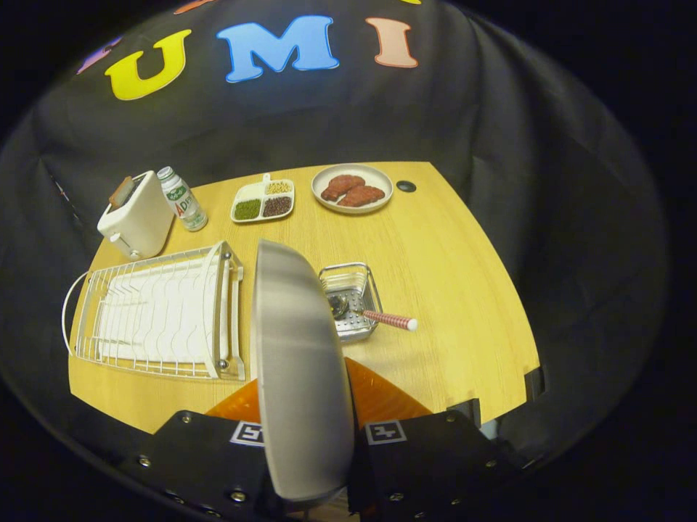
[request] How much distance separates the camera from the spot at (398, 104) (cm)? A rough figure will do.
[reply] Approximately 64 cm.
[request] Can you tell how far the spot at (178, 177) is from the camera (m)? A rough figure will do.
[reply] Approximately 0.38 m.
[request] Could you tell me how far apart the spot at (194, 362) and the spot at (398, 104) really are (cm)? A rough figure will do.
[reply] Approximately 100 cm.
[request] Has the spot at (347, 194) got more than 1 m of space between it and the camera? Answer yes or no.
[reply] No.
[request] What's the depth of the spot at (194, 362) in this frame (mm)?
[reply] Approximately 305 mm.
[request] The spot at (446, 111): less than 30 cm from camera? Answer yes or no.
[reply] No.
